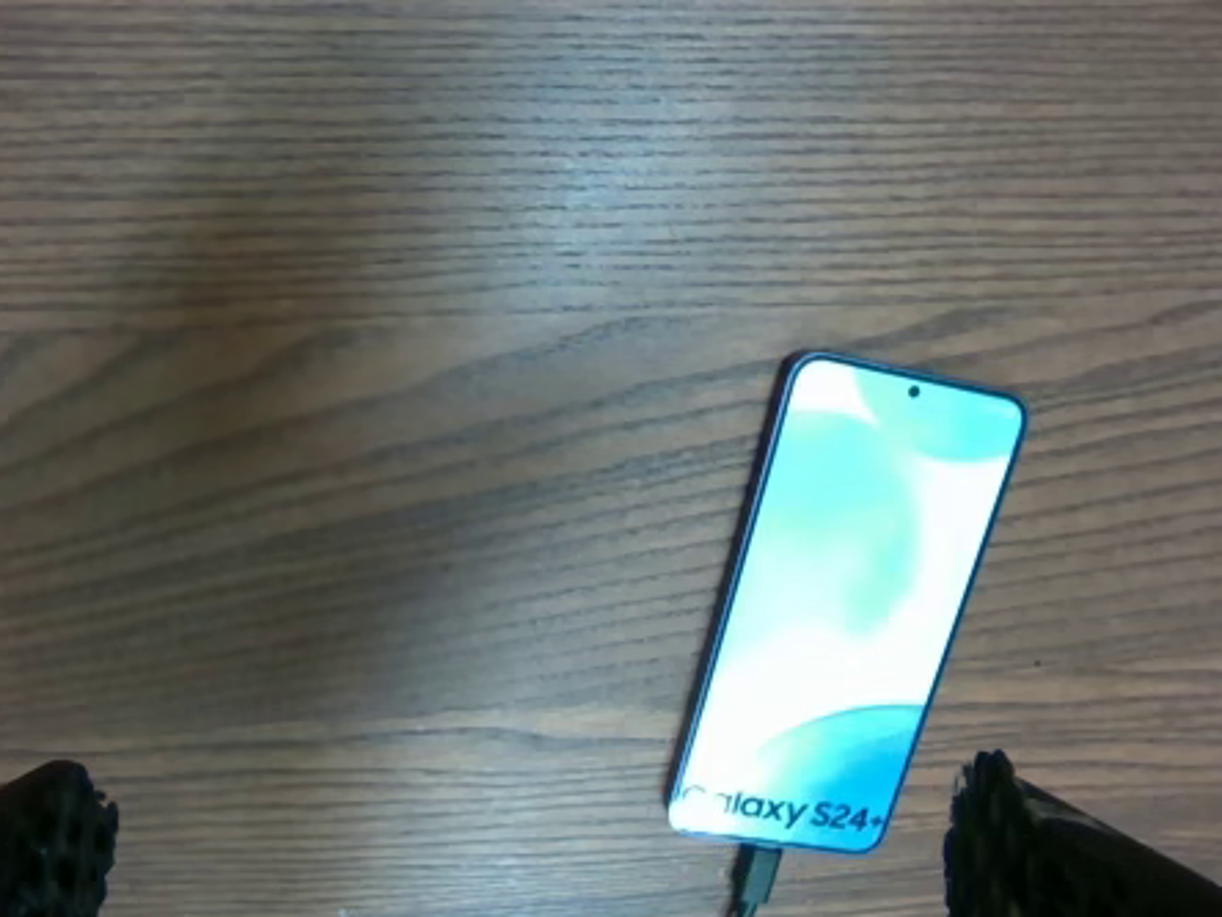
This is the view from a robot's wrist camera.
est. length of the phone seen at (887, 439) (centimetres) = 16
